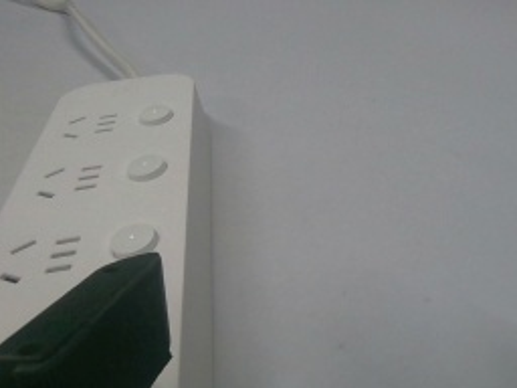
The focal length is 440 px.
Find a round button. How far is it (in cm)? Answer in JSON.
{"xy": [134, 239], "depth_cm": 14.1}
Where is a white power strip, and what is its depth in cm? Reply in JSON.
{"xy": [108, 201], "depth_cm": 15.8}
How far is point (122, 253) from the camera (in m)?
0.138
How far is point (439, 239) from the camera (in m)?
0.179
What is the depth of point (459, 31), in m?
0.338
